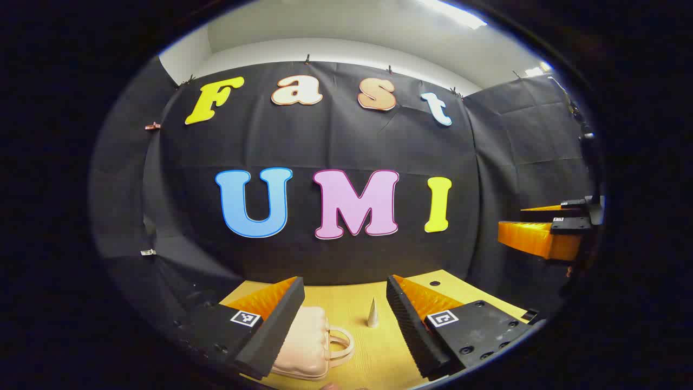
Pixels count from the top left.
Question: Next: depth of pixel (441, 193) minus depth of pixel (278, 102). (in millimetres)
Answer: 142

Question: Next: depth of pixel (450, 158) minus depth of pixel (326, 111). (in millimetres)
Answer: 148

Question: depth from camera for pixel (292, 122)
(in millimetres)
Answer: 695

Question: Let me check the distance from pixel (331, 201) to pixel (326, 111). (in millimetres)
Answer: 479

Question: What depth would a depth sensor at the camera report for pixel (331, 201) in millimetres?
Answer: 714

Question: Compute the depth of pixel (438, 278) in camera coordinates. (in millimetres)
Answer: 761

Question: Any idea how far pixel (441, 193) is from pixel (450, 158) in millimetres?
Answer: 262

